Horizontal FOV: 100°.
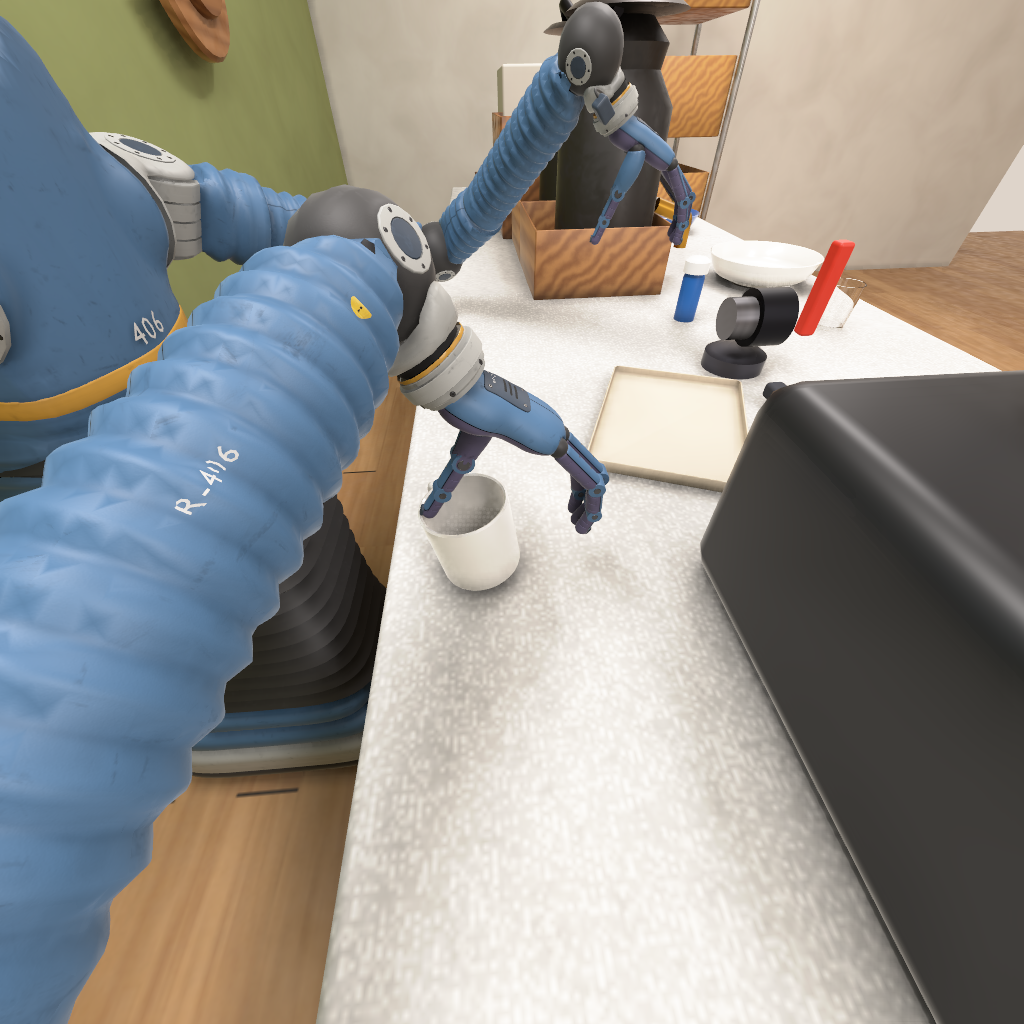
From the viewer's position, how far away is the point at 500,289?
1.183m

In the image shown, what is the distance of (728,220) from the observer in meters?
3.553

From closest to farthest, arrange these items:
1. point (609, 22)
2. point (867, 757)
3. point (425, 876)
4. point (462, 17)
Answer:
point (867, 757) < point (425, 876) < point (609, 22) < point (462, 17)

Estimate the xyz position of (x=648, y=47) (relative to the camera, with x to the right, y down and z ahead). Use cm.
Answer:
(28.0, -95.1, 87.6)

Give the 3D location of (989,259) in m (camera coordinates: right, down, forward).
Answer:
(4.555, -2.409, 4.082)

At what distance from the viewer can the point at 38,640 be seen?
0.352 ft

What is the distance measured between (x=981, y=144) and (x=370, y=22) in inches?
180.57

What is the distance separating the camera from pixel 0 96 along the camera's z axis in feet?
1.245

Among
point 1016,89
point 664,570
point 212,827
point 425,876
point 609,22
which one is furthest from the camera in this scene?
point 1016,89

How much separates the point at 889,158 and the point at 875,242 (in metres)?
0.619

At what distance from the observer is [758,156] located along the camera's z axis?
3274 millimetres

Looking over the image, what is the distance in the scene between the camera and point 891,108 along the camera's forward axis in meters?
3.139

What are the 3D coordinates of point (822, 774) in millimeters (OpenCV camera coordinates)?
(216, 183, 298)

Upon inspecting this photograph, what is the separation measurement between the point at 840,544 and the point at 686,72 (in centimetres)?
293.3

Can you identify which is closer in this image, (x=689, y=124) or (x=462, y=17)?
(x=689, y=124)

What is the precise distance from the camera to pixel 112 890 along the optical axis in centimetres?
11.4

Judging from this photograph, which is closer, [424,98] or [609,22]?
[609,22]

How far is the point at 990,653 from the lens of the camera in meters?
0.192

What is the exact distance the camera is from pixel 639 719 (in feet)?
1.183

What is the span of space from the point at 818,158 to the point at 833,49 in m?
0.604

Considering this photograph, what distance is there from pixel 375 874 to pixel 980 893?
33.2 centimetres

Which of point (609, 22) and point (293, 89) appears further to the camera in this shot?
point (293, 89)

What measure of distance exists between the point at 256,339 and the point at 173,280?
63.06 inches
